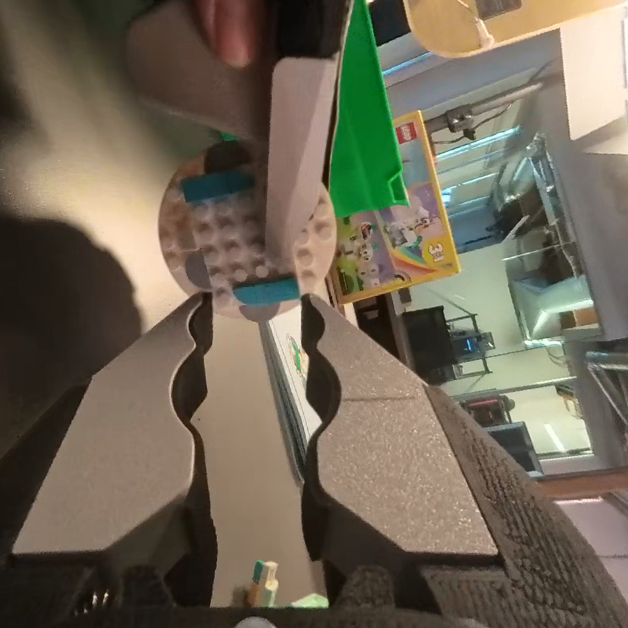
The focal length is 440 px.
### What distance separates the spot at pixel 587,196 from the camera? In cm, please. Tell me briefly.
About 468.3cm.

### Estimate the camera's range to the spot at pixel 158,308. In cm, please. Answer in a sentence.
It's 16.6cm away.

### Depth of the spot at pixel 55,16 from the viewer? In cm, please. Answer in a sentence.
Its depth is about 15.1cm.

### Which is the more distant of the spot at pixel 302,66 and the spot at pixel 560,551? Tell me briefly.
The spot at pixel 302,66.

